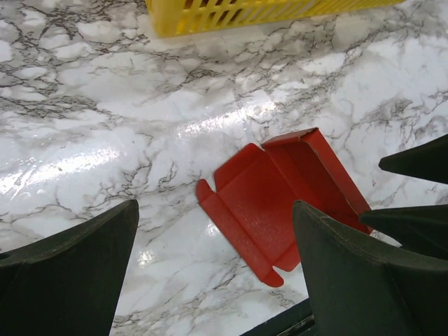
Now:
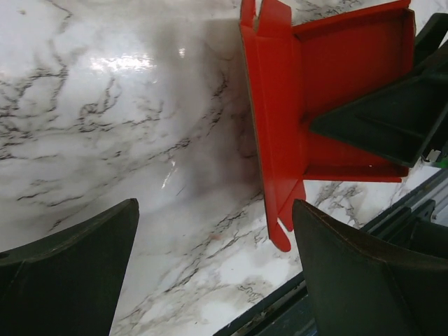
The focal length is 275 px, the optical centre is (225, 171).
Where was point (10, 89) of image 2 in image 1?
[129, 176]
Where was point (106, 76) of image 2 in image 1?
[169, 162]
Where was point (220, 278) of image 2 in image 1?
[253, 284]
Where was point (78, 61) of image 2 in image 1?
[156, 158]
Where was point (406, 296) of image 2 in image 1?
on the gripper
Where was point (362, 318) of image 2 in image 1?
on the gripper
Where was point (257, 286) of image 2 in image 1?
[287, 294]
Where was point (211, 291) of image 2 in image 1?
[248, 292]
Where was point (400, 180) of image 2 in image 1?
moved
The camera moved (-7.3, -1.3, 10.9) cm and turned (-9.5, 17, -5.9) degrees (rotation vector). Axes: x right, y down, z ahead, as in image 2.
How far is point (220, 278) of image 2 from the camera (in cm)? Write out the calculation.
Match in image 1: (253, 284)
Lens distortion: small
With the camera's turn undone = (253, 284) rotated by (9.5, -17, 5.9) degrees = (162, 233)
Disparity in x = 162 - 220 = -58 px
Pixels from centre = 162 - 225 = -63 px
Depth = (focal length * move right - pixels from centre * move ahead) / disparity = (275 * (-7.3) - (-63) * 10.9) / (-58) = (-2007.5 - (-686.7)) / (-58) = -1320.8 / (-58) = 22.8 cm
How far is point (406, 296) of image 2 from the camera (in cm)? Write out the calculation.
Match in image 1: it moves with the camera, so can't triangulate
Depth ~ 5.6 cm
